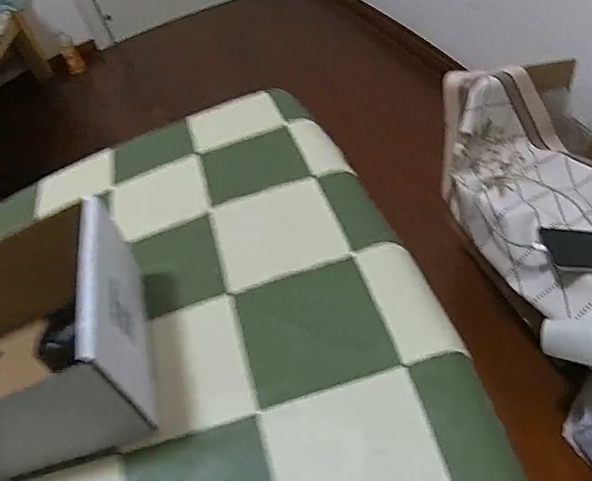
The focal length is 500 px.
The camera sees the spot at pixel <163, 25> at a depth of 212 centimetres.
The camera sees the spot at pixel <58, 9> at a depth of 189 centimetres.
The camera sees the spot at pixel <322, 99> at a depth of 131 centimetres.
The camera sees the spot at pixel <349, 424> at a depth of 22 centimetres.
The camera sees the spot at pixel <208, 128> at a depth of 43 centimetres.
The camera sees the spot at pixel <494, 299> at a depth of 78 centimetres.
